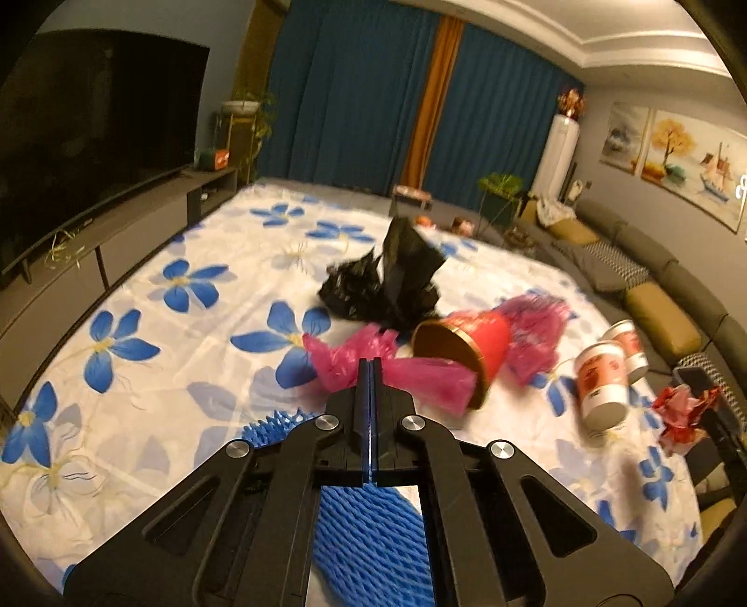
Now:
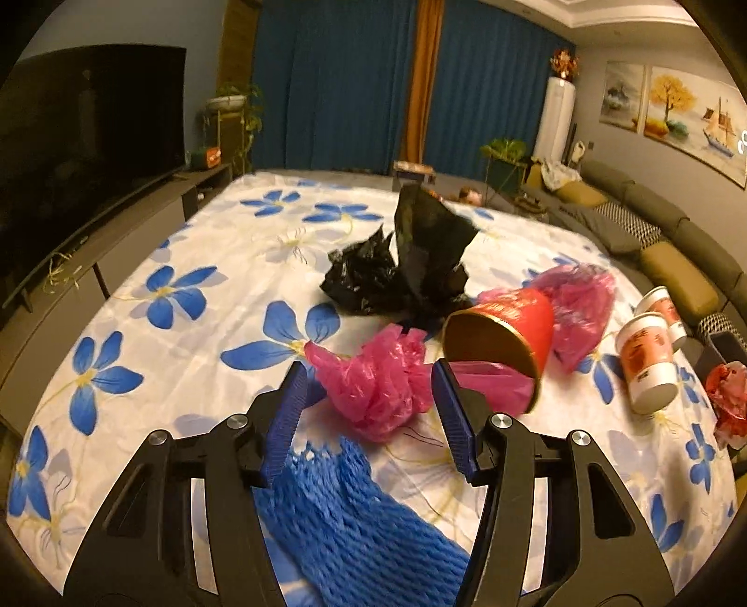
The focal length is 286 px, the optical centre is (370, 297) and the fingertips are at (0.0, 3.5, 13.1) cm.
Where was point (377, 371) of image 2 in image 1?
[358, 357]
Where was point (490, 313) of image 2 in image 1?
[451, 325]
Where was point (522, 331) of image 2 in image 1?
[476, 341]
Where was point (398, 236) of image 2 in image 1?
[385, 259]
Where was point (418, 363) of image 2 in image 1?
[390, 357]
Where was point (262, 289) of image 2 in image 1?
[267, 290]
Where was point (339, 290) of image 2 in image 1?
[332, 298]
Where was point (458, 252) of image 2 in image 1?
[428, 276]
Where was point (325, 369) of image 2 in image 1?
[318, 353]
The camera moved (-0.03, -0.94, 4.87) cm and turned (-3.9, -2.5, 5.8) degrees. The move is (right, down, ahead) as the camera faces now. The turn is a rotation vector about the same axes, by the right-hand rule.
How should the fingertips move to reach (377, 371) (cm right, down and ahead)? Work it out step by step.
In image 1: (358, 357)
Lens distortion: small
Corrected for the turn = (358, 357) rotated by (3.9, 2.5, -5.8) degrees = (376, 337)
Shift in y = 337 - 371 = -34 px
Pixels from centre = 337 - 297 = 40 px
Depth = (focal length · move down - pixels from centre · move ahead) / shift = (286 · (-0.94) - 40 · 4.87) / (-34) = (-268.84 - 194.8) / (-34) = -463.64 / (-34) = 13.6 cm
Right of the camera = (x - centre x) · depth / focal length = (377 - 370) · 13.6 / 286 = 0.3 cm
Down from the camera = (y - centre y) · depth / focal length = (371 - 297) · 13.6 / 286 = 3.5 cm
Offset = (right, down, depth) - fingertips = (0.3, 3.5, 13.6) - (0.0, 3.5, 13.1) = (0.3, 0.0, 0.5) cm
Between the fingers? yes
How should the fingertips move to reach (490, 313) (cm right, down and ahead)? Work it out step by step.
In image 1: (451, 325)
Lens distortion: too large to triangulate
Depth ≈ 16.2 cm
Right of the camera ≈ 7.3 cm
Down from the camera ≈ 1.0 cm
Offset = (right, down, depth) - fingertips = (7.3, 1.0, 16.2) - (0.0, 3.5, 13.1) = (7.3, -2.5, 3.1) cm
Between the fingers? no
